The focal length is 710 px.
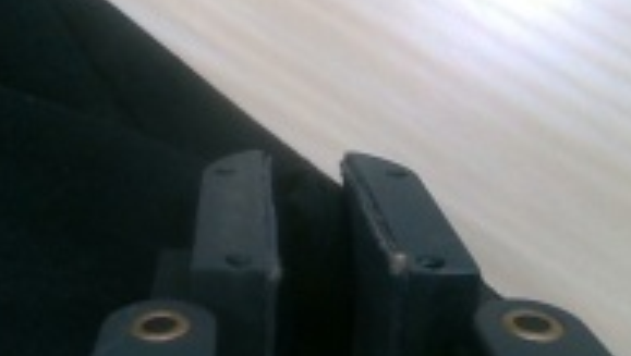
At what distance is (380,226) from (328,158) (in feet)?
0.176

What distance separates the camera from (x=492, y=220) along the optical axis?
0.447 feet

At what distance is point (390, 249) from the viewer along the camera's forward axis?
7.9cm

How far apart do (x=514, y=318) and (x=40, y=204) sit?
0.073 meters

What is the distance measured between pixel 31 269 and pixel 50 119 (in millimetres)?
28

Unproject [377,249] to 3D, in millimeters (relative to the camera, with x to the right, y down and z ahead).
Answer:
(7, 8, 81)

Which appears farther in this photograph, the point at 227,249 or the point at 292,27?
the point at 292,27

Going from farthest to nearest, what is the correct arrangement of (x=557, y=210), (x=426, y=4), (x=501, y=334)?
(x=426, y=4) > (x=557, y=210) > (x=501, y=334)

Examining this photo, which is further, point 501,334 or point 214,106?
point 214,106

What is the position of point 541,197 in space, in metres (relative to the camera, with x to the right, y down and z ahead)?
(0.042, 0.004, 0.141)

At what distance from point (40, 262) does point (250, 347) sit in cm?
4.5

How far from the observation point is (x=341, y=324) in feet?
0.312

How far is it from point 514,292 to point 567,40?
62mm

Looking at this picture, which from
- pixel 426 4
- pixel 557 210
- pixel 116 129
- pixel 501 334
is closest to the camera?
pixel 501 334

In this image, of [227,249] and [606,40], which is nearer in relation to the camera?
[227,249]

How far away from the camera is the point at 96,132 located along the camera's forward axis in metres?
0.116

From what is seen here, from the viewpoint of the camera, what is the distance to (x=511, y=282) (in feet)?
0.430

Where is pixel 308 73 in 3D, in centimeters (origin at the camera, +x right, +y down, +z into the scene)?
(-0.2, -2.1, 14.6)

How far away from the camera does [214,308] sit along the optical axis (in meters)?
0.073

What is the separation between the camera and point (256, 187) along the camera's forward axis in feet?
0.292

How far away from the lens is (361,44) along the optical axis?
0.152m

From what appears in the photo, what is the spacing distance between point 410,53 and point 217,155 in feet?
0.181

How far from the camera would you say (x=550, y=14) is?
16.4cm
